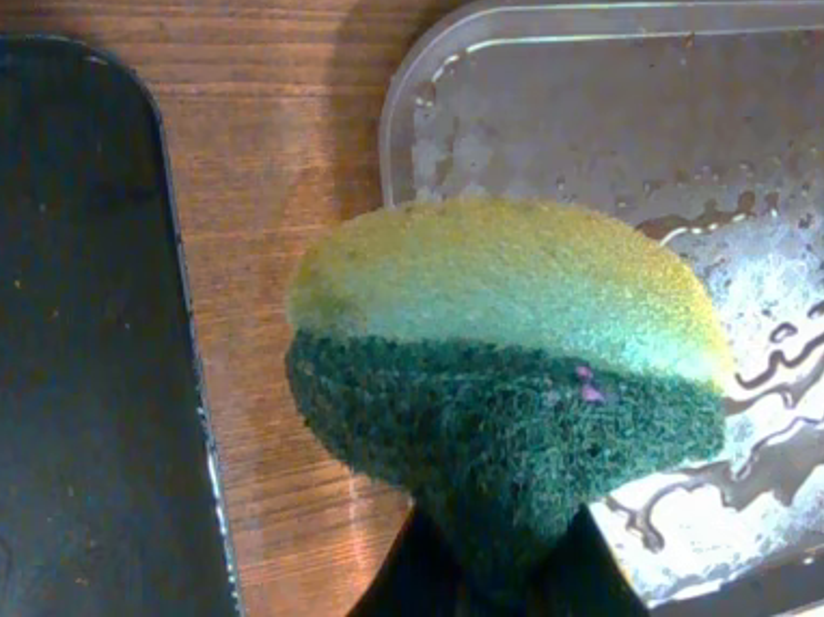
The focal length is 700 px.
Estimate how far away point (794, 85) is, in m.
0.291
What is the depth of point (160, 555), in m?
0.256
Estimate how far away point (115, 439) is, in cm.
24.0
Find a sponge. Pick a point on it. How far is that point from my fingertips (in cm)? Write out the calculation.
Where the fingertips would meet: pixel (499, 478), depth ≈ 9.5 cm
Sponge: pixel (505, 348), depth ≈ 7.6 cm
Ahead = object depth - fingertip depth = 7.6 - 9.5 = -1.9 cm
Right of the fingertips ≈ 0.1 cm
Down from the fingertips ≈ -2.1 cm
Straight-line distance = sqrt(ahead^2 + right^2 + down^2) = sqrt((-1.9)^2 + 0.1^2 + (-2.1)^2) = 2.8 cm
